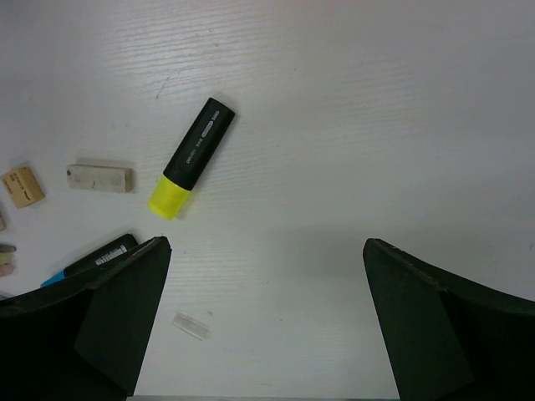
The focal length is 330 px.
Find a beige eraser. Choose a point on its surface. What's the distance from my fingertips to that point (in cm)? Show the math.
Where the fingertips would meet: at (264, 245), depth ≈ 14.9 cm
Beige eraser: at (101, 179), depth ≈ 27.7 cm
Forward = object depth − fingertip depth = 27.7 − 14.9 = 12.8 cm
Right of the fingertips ≈ -13.8 cm
Down from the fingertips ≈ -3.8 cm
Distance = √(forward² + right² + down²) = √(12.8² + (-13.8)² + (-3.8)²) = 19.2 cm
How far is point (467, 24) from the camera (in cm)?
22.7
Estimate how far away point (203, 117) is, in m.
0.253
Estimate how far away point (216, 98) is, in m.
0.261
